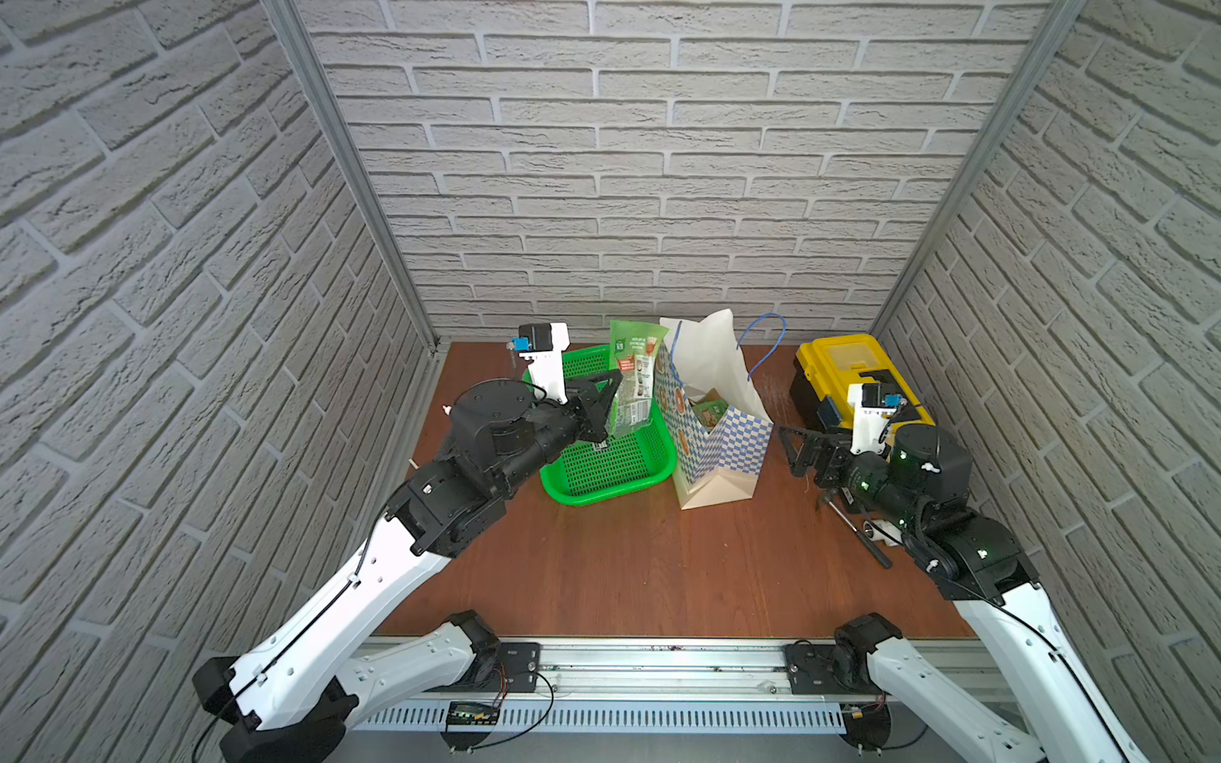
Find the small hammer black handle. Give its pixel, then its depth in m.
(827, 495), 0.945 m
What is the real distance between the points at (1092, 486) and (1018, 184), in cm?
51.4
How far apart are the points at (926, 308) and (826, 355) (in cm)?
29.5
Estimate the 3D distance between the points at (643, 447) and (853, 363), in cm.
47.4
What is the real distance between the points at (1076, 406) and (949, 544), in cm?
44.3
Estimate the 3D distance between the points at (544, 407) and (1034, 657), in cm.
52.2
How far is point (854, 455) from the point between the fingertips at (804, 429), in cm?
10.7
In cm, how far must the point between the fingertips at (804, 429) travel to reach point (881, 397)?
14.1
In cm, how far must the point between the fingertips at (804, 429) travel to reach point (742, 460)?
18.4
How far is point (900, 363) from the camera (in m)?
1.132
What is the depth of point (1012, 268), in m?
0.804
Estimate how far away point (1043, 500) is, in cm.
74.6
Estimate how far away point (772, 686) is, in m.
0.740
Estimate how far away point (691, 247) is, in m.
1.048
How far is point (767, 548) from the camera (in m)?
0.886
